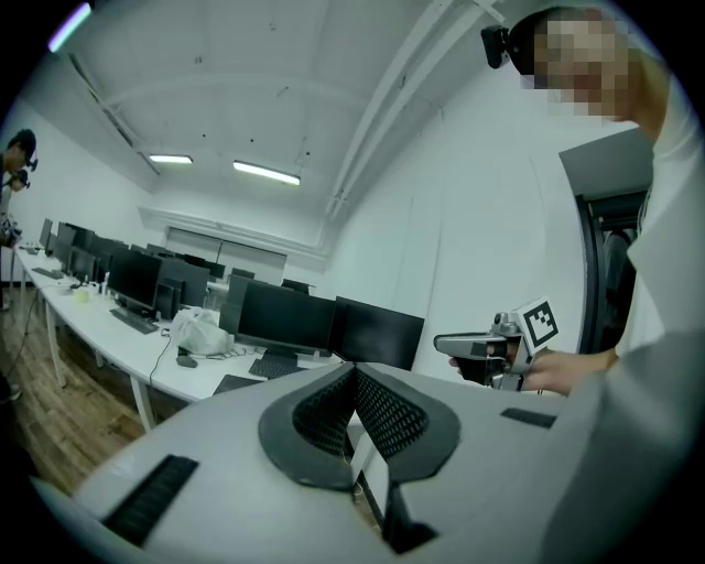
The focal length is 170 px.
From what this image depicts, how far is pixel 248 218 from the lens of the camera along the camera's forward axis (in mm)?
3351

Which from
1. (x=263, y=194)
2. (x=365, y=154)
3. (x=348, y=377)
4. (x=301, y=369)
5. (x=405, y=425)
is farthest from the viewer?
(x=263, y=194)

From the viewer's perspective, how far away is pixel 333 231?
3911 millimetres

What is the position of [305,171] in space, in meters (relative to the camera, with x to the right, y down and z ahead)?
(-0.978, -2.235, 2.912)

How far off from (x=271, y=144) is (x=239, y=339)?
328.2 centimetres

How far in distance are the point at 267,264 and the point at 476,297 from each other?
4379 millimetres

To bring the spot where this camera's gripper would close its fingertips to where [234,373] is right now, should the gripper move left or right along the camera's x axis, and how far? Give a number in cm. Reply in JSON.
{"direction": "left", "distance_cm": 58.9}

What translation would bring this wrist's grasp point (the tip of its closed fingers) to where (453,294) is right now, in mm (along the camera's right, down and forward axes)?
(410, 0, 529)

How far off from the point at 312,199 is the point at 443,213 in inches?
144.11

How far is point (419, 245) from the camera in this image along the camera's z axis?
94.7 centimetres

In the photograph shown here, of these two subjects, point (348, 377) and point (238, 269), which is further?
point (238, 269)

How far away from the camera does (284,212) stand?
3573 millimetres

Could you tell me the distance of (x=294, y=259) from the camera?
401.2 centimetres

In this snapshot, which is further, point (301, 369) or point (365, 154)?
point (365, 154)

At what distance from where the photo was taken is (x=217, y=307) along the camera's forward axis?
3336 millimetres

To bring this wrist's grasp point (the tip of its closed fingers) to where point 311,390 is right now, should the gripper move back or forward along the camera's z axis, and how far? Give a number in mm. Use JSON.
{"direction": "back", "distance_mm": 37}

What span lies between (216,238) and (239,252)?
31.66 inches

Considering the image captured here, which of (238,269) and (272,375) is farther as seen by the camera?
(238,269)

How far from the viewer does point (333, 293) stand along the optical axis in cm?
280.8

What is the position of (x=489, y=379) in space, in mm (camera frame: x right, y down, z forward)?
(223, 161, 205)

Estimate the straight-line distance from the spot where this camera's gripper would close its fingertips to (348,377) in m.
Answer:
0.019

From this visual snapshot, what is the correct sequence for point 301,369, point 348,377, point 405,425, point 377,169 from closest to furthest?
point 405,425 < point 348,377 < point 301,369 < point 377,169

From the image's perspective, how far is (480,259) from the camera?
0.548 metres

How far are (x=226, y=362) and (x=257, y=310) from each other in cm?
34.1

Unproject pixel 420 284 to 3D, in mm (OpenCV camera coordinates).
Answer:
(354, 15, 855)

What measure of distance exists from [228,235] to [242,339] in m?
3.702

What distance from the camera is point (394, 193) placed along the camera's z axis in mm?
1461
